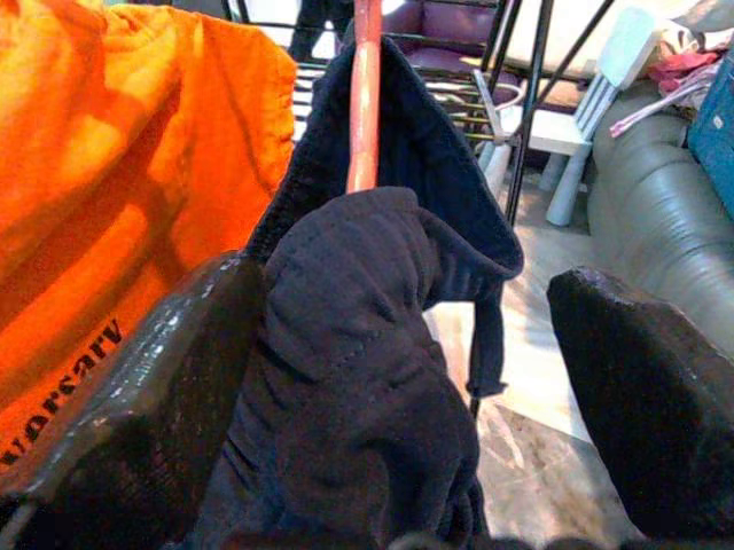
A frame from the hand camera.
how much farther is point (x=437, y=197) compared to point (x=244, y=460) -> 10.8 cm
how much farther is point (x=526, y=468) compared to point (x=185, y=207) -> 55.4 cm
how much farther is point (x=293, y=307) compared to point (x=646, y=469) -> 2.7 cm
Need depth of point (x=404, y=151) from the camera. -> 19.8 cm
how far is point (x=526, y=468) from point (x=404, y=151) in real life -> 78.1 cm
What distance is there between point (x=293, y=307) and point (x=244, y=460)? -> 3.3 cm
